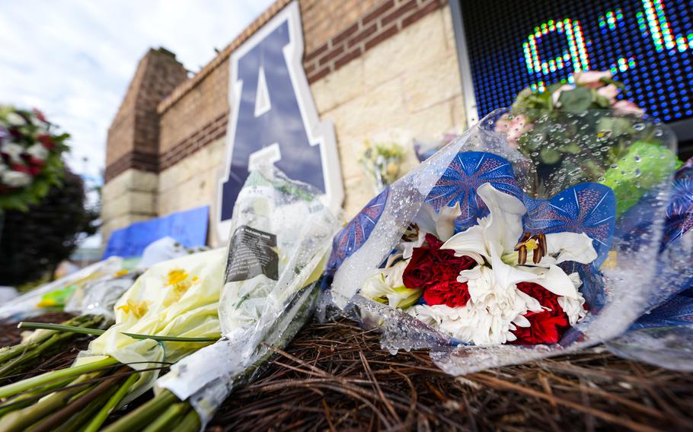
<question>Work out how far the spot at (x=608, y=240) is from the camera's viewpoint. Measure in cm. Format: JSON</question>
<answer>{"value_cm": 29.0}</answer>
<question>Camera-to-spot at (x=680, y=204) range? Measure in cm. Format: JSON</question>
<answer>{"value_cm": 30.8}</answer>
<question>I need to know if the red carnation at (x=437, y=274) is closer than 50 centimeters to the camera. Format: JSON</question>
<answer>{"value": true}</answer>
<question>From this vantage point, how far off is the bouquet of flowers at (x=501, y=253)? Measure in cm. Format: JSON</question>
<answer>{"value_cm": 30.2}</answer>
